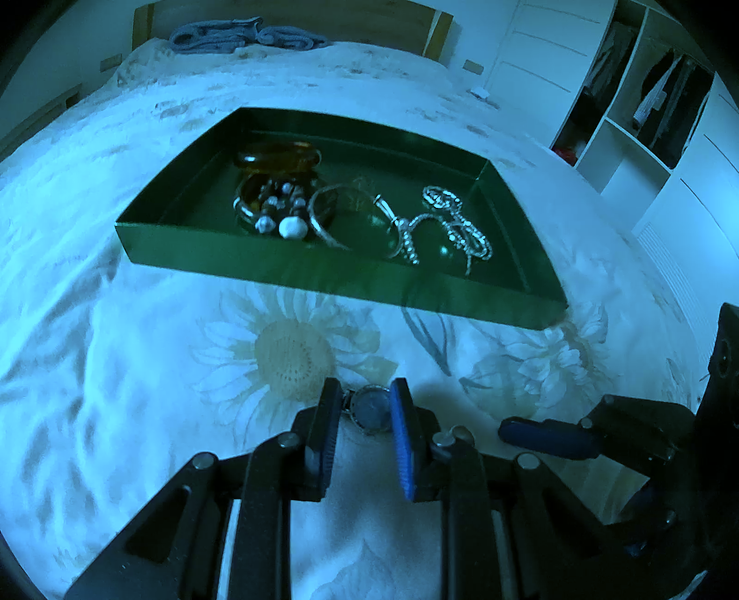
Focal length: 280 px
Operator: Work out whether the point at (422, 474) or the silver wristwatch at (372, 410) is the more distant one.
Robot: The silver wristwatch at (372, 410) is further.
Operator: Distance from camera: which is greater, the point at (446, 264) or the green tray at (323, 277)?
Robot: It would be the point at (446, 264).
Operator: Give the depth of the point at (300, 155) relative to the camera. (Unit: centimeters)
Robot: Around 19.8 cm.
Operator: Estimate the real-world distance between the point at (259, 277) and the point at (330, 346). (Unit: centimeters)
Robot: It comes to 5.4 cm.
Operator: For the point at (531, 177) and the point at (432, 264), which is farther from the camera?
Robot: The point at (531, 177) is further.
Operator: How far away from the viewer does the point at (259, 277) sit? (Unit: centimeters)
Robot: I'd estimate 14.6 cm.
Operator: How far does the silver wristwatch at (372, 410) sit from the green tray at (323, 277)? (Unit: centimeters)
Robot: About 7.1 cm apart.
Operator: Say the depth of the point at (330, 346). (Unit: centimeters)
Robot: Roughly 13.8 cm from the viewpoint.
